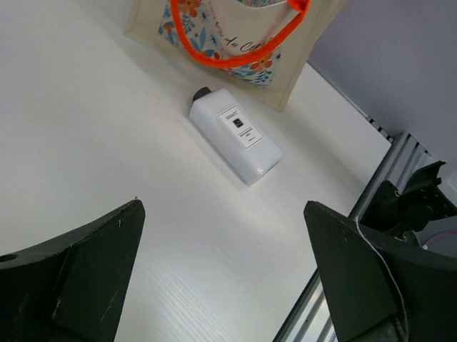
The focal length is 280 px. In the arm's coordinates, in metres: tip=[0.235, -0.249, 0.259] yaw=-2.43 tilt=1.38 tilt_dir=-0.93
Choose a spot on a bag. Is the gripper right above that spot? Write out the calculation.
Bag: at (254, 40)
Where the gripper would land: (156, 276)
Error right in the picture ≈ 0.075 m
Error up in the picture ≈ 0.309 m
Picture right, in the arm's axes = (cos(yaw), sin(yaw)) = (cos(-2.43), sin(-2.43)) = (-0.757, -0.653)
Picture up, in the arm's axes = (-sin(yaw), cos(yaw)) = (0.653, -0.757)
Move = error right × picture right + error up × picture up = 0.075 × (-0.757, -0.653) + 0.309 × (0.653, -0.757) = (0.145, -0.283) m
Target = tip + move = (0.235, -0.249) + (0.145, -0.283) = (0.380, -0.532) m
Distance to move = √(0.145² + (-0.283)²) = 0.318 m
Lined up (within 0.02 m)? 0.318 ≥ 0.02, so no
